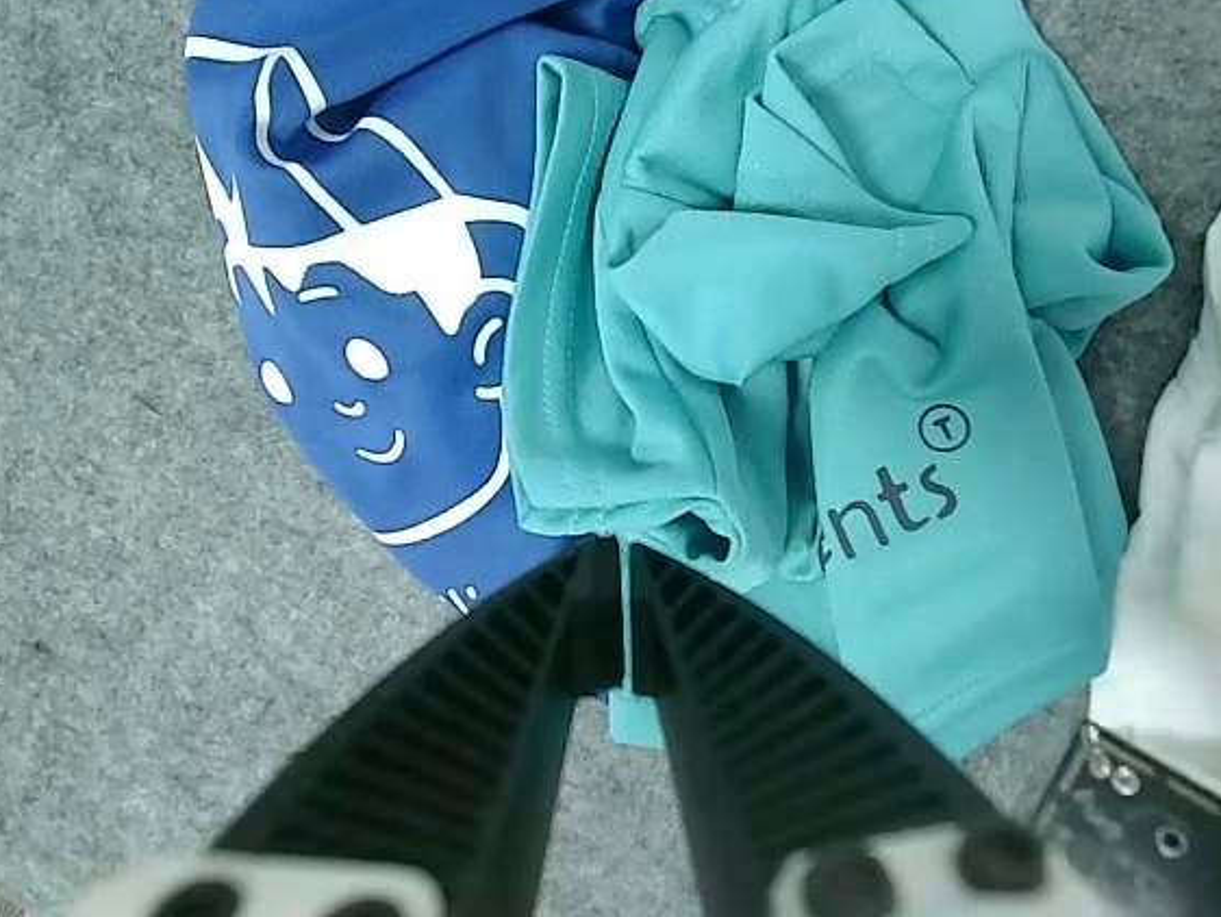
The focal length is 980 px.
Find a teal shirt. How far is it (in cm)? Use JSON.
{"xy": [828, 255], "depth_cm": 20.9}
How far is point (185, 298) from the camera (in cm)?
28.1
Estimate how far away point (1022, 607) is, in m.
0.229
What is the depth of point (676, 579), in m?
0.123
